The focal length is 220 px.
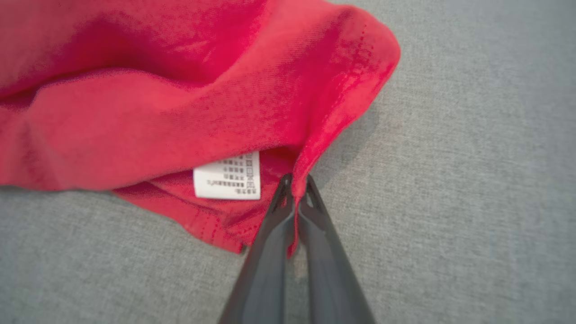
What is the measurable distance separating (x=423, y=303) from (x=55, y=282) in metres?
0.163

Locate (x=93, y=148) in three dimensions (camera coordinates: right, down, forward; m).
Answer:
(-0.082, -0.005, 0.090)

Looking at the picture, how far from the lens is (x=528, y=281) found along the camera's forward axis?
0.276 feet

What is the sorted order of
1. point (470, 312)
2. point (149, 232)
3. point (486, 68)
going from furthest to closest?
point (486, 68)
point (149, 232)
point (470, 312)

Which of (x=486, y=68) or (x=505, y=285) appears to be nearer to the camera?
(x=505, y=285)

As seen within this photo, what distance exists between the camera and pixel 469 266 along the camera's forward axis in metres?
0.088

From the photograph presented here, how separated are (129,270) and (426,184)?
5.60 inches

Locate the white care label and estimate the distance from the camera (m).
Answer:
[227, 176], 0.092 m

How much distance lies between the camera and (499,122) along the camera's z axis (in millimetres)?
117

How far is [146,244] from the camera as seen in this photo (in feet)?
0.332

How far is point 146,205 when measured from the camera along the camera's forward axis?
0.107 m

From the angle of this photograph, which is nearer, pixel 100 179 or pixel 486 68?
pixel 100 179

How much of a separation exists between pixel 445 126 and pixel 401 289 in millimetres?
86

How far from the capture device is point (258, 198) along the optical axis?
0.299 ft

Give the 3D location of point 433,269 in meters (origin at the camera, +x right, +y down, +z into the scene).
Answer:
(0.059, 0.044, 0.089)

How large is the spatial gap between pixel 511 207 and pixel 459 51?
109 millimetres

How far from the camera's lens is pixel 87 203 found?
0.369 feet

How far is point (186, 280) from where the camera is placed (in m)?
0.094
